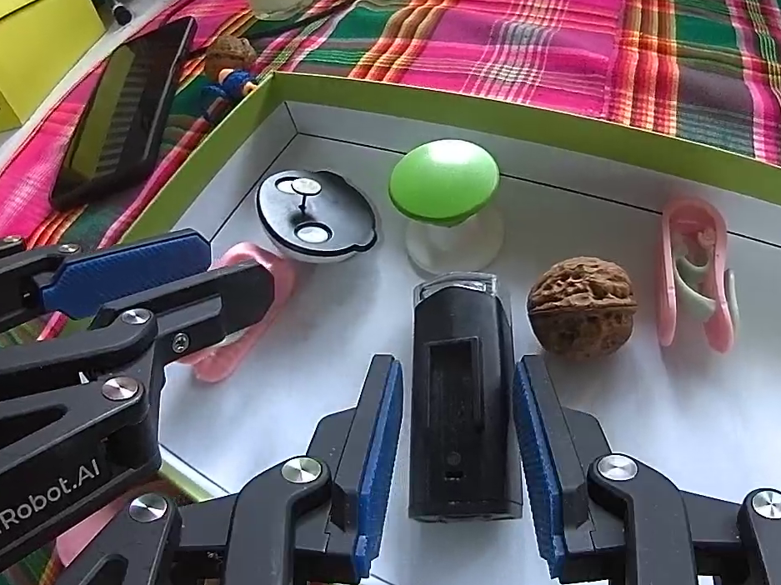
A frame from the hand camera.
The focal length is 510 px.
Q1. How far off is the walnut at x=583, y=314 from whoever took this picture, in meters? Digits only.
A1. 0.129

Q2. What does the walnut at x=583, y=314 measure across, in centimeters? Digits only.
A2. 3.0

